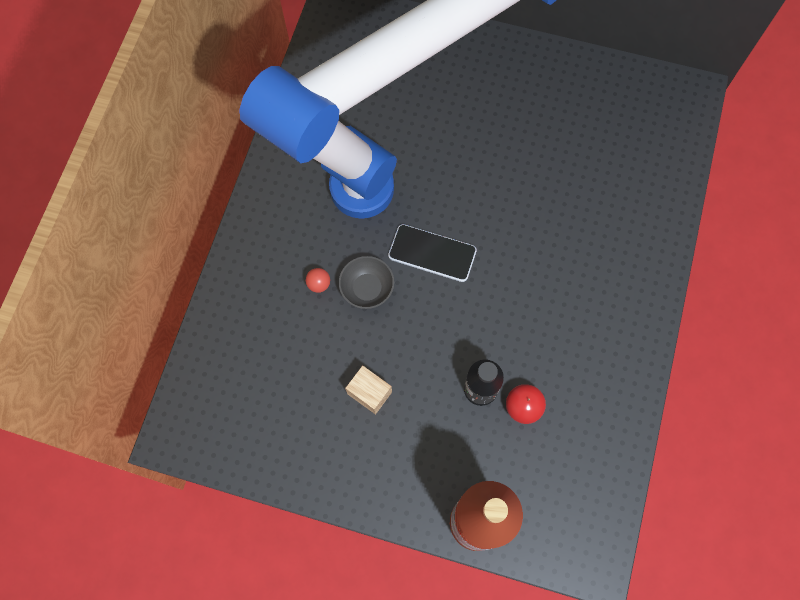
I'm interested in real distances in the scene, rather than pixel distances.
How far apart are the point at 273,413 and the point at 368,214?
1.279ft

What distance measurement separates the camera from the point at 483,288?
1459 mm

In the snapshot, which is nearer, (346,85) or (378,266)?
(346,85)

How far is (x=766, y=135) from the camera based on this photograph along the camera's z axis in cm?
235.9

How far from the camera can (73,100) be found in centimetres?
241.9

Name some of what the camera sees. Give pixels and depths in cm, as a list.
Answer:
- phone (432, 253): 147.1 cm
- bowl (366, 282): 146.0 cm

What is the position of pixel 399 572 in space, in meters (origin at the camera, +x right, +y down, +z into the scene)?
(-0.001, 0.662, 2.006)

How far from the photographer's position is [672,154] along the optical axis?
1.535 metres

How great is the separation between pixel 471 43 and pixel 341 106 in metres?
0.615

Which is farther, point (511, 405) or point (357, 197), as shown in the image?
point (357, 197)

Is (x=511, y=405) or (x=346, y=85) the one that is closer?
(x=346, y=85)

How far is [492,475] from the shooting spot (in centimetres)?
135.9

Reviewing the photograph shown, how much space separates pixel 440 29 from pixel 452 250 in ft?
1.451

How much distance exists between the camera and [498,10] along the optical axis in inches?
46.78

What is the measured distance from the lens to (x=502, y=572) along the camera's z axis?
1.312m

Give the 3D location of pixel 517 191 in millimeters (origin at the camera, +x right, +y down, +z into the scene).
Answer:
(216, -199, 1516)

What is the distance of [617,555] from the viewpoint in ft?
4.326

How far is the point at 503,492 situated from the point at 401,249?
528mm
